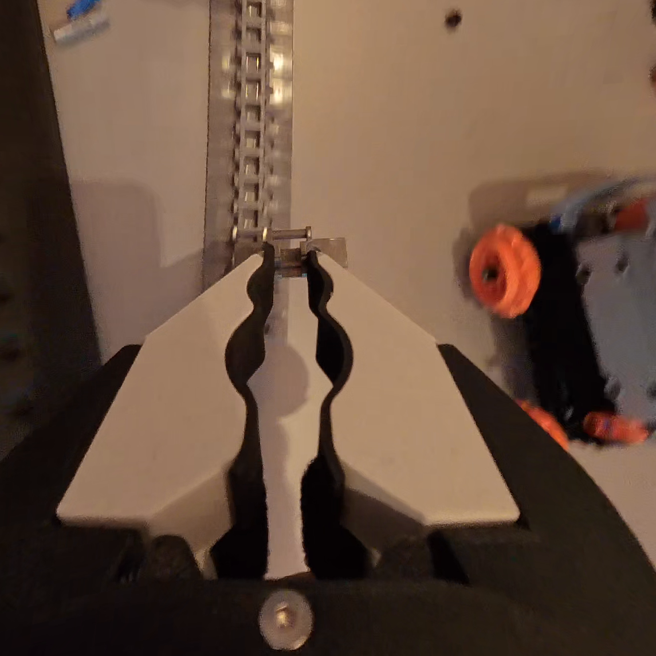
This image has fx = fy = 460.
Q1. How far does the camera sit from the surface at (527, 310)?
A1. 22.1 cm

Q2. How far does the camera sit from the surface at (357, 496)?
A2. 7.2 cm

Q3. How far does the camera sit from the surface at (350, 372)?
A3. 9.0 cm

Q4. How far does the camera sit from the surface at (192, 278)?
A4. 19.9 cm

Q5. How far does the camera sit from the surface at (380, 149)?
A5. 22.3 cm

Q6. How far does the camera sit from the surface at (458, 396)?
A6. 8.6 cm

